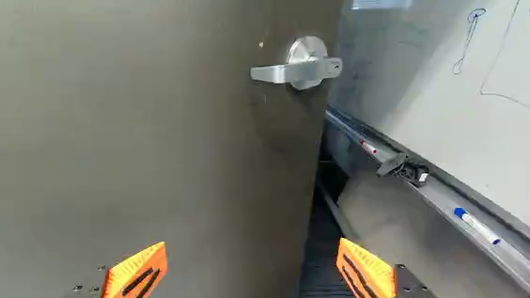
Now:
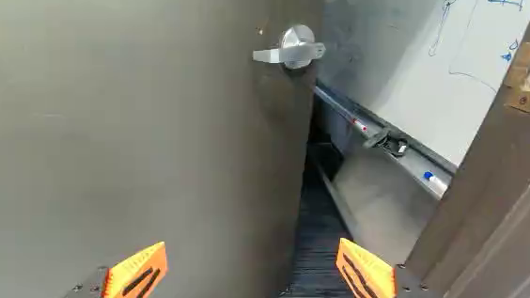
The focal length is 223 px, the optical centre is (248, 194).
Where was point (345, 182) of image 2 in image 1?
[351, 205]
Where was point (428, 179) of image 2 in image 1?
[460, 216]
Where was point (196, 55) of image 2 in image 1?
[175, 73]
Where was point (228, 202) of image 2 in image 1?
[221, 247]
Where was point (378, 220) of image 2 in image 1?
[390, 251]
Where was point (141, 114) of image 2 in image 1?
[99, 149]
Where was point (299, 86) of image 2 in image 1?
[307, 110]
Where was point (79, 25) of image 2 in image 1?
[0, 33]
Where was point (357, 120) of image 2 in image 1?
[366, 142]
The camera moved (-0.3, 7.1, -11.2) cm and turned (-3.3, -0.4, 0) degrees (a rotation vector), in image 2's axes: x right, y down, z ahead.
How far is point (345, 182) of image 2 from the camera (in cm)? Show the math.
Same point in image 1: (351, 205)
Lens distortion: small
Corrected for the turn = (351, 205) rotated by (3.3, 0.4, 0) degrees = (353, 192)
Shift in y = 192 - 182 = 10 px
Pixels from centre = 192 - 194 = -2 px
Depth = (focal length * move down - pixels from centre * move ahead) / shift = (223 * 7.1 - (-2) * (-11.2)) / 10 = (1583.3 - 22.4) / 10 = 1560.9 / 10 = 156.1 cm
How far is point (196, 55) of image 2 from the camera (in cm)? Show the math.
Same point in image 1: (175, 73)
Lens distortion: small
Corrected for the turn = (175, 73) rotated by (3.3, 0.4, 0) degrees = (174, 56)
Shift in x = 174 - 196 = -22 px
Pixels from centre = 174 - 248 = -74 px
Depth = (focal length * move right - pixels from centre * move ahead) / shift = (223 * (-0.3) - (-74) * (-11.2)) / (-22) = (-66.9 - 828.8) / (-22) = -895.7 / (-22) = 40.7 cm
